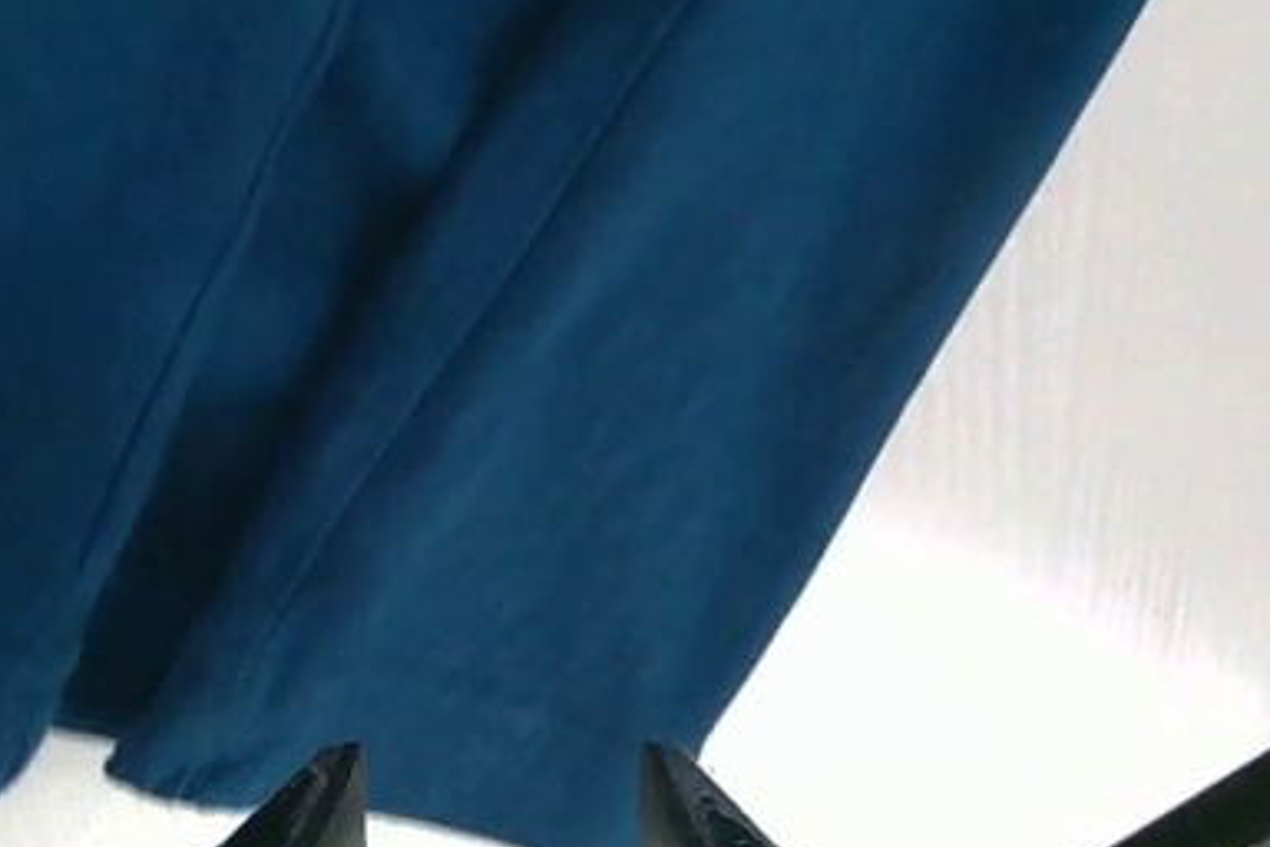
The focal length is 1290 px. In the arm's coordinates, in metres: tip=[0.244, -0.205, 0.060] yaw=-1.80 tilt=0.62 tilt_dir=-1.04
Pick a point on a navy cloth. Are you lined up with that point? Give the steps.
Navy cloth: at (233, 289)
Spot straight below the gripper: (348, 593)
Error right in the picture ~ -0.013 m
Error up in the picture ~ 0.045 m
Picture right, in the arm's axes = (cos(yaw), sin(yaw)) = (cos(-1.80), sin(-1.80)) = (-0.227, -0.974)
Picture up, in the arm's axes = (-sin(yaw), cos(yaw)) = (0.974, -0.227)
Move = error right * picture right + error up * picture up = -0.013 * (-0.227, -0.974) + 0.045 * (0.974, -0.227) = (0.047, 0.002) m
New position = tip + move = (0.244, -0.205) + (0.047, 0.002) = (0.291, -0.203) m
Length of the move = sqrt(0.047**2 + 0.002**2) = 0.047 m
Lined up (within 0.02 m)? 0.047 >= 0.02, so no
